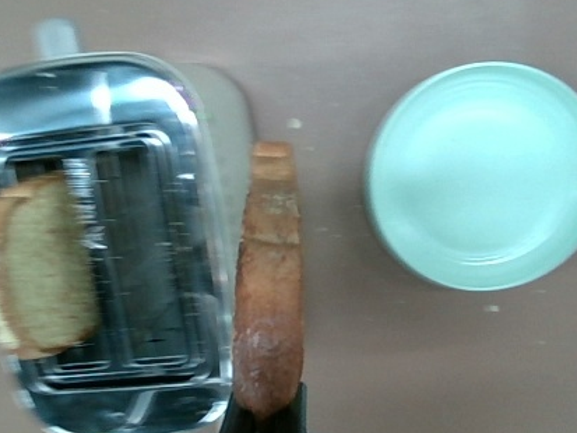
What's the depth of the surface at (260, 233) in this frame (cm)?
Around 16.1 cm.
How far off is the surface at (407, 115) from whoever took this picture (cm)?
Around 45.9 cm.
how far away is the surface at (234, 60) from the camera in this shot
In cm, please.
Around 48.0 cm.
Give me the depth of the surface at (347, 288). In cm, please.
Around 51.7 cm.
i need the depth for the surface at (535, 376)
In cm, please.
Around 51.9 cm.
